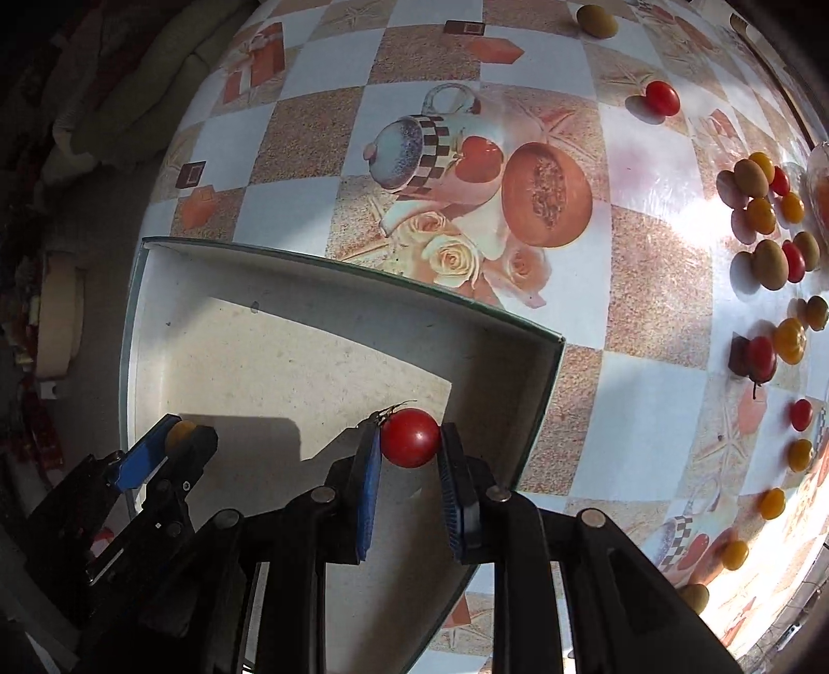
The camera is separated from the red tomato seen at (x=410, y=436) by 109mm.
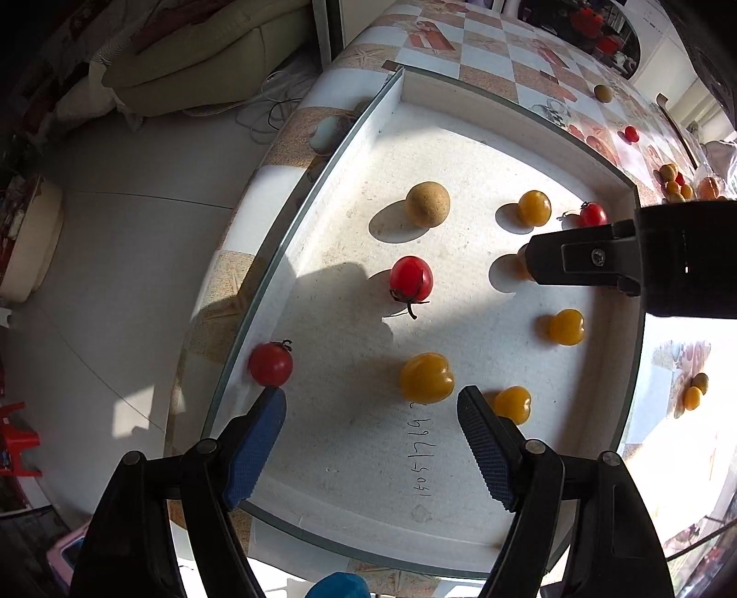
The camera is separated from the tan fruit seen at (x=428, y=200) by 135mm.
